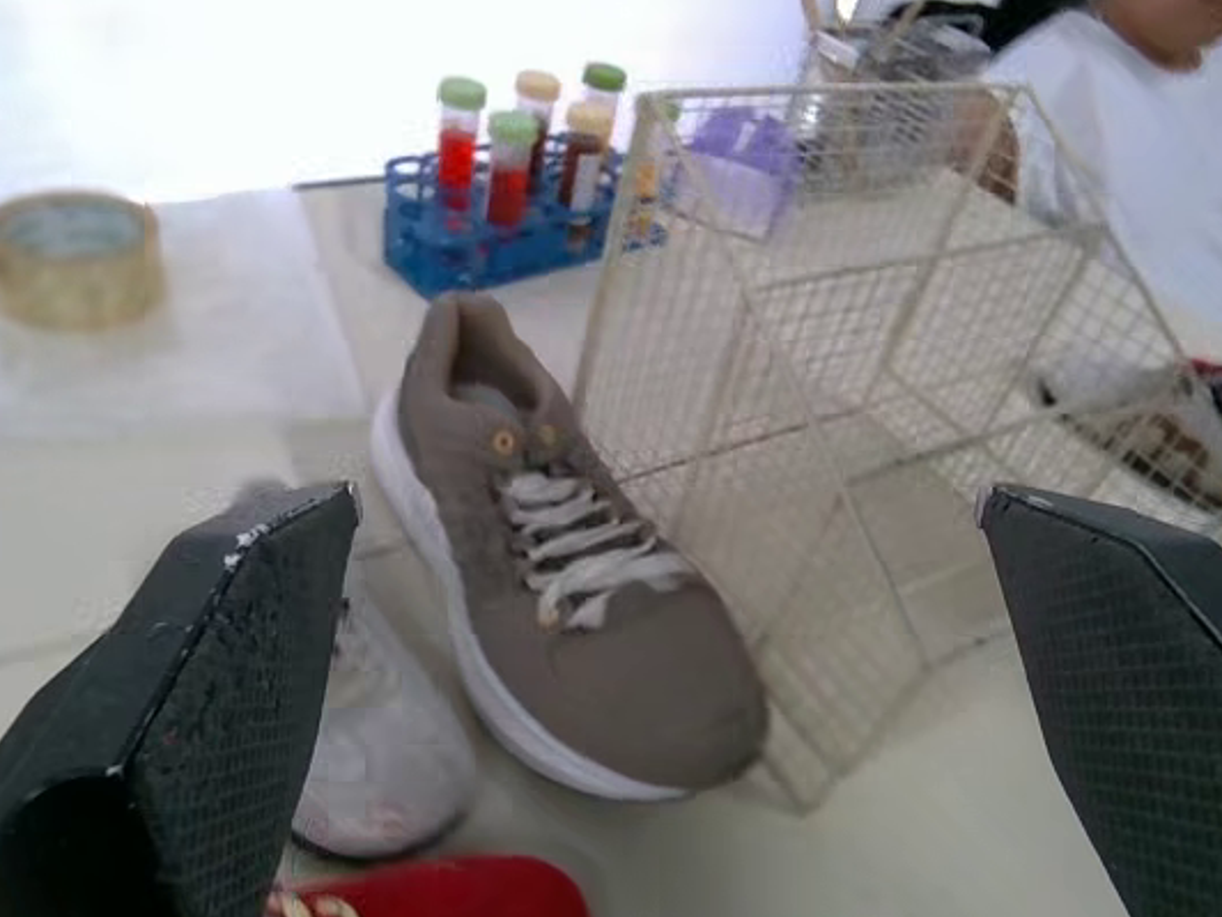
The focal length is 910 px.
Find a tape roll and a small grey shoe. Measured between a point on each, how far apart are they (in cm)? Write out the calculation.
Tape roll: at (72, 256), depth ≈ 52.0 cm
Small grey shoe: at (602, 658), depth ≈ 34.4 cm
Offset across the image ≈ 36.0 cm
Depth offset = 52.0 − 34.4 = 17.6 cm
Distance = √(offset across the image² + depth offset²) = √(36.0² + 17.6²) = 40.1 cm
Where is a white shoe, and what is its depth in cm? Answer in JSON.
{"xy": [389, 782], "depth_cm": 31.4}
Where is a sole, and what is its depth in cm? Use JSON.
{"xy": [511, 725], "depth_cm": 34.2}
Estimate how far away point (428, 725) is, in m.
0.33
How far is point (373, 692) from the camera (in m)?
0.33
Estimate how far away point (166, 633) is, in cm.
6.4
